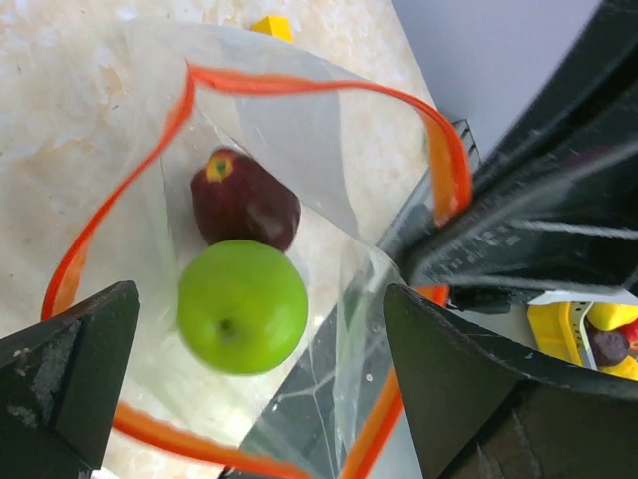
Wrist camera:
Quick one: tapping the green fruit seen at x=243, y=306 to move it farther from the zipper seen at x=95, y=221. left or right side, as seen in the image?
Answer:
left
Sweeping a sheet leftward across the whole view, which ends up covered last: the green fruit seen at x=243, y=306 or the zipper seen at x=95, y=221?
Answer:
the zipper
